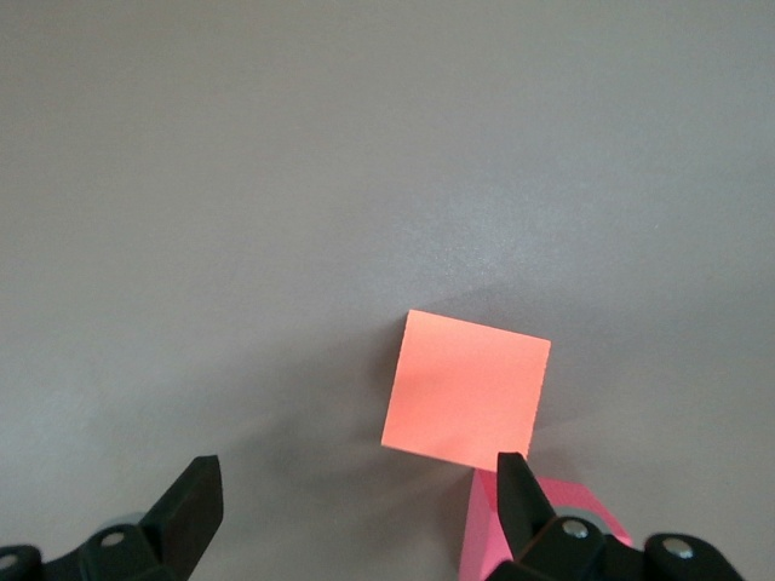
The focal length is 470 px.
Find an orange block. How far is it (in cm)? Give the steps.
Location: (469, 378)
Edges: (395, 377), (537, 409)
Apparent span = sqrt((537 - 395)^2 + (409 - 377)^2) = 146 px
Actual span ≈ 6.1 cm
Depth = focal length * actual span / apparent span = 470 * 6.1 / 146 = 19.6 cm
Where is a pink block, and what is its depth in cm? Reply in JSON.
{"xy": [486, 547], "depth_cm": 19.9}
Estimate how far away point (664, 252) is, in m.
0.256
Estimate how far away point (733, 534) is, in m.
0.247
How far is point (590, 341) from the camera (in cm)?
25.6
